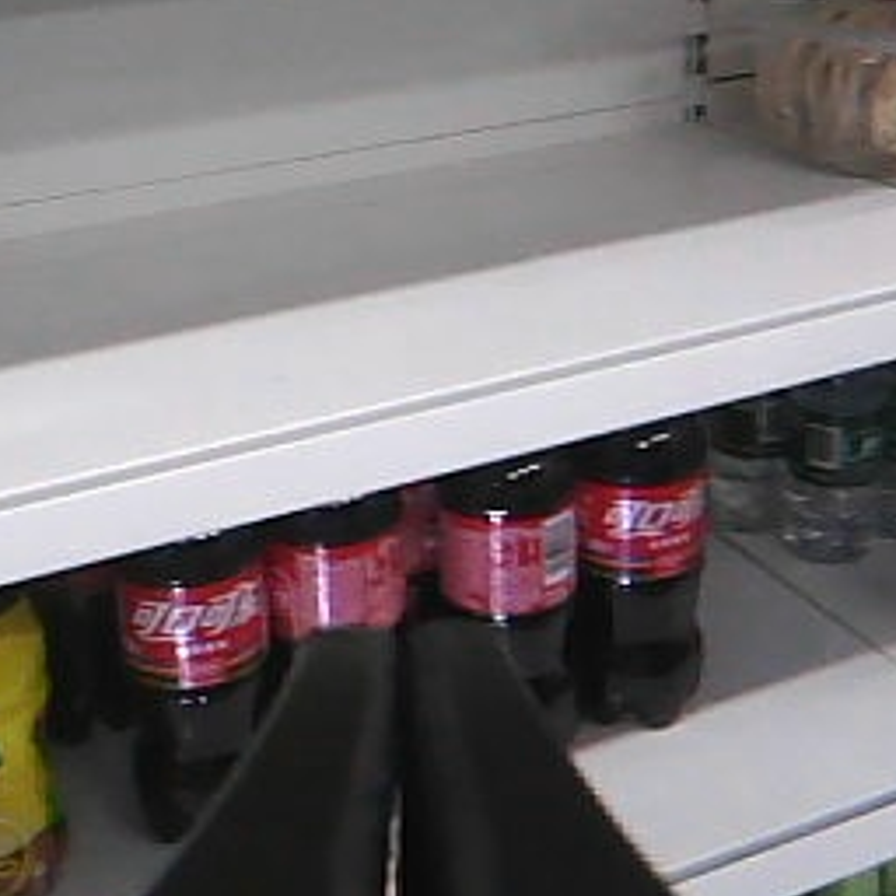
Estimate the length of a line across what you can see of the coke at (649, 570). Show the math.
True size ≈ 7.1 cm
Edge pixels: (582, 567), (701, 573)
Size in pixels = √((701 − 582)² + (573 − 567)²) = 119 px
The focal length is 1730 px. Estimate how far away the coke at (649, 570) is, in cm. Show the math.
Depth = focal length × true size / size in pixels = 1730 × 7.1 / 119 = 103.2 cm
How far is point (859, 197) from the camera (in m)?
0.989
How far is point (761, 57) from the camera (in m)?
1.074
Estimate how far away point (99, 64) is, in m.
0.995
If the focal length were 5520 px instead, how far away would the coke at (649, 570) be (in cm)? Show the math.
Depth = focal length × true size / size in pixels = 5520 × 7.1 / 119 = 329.3 cm
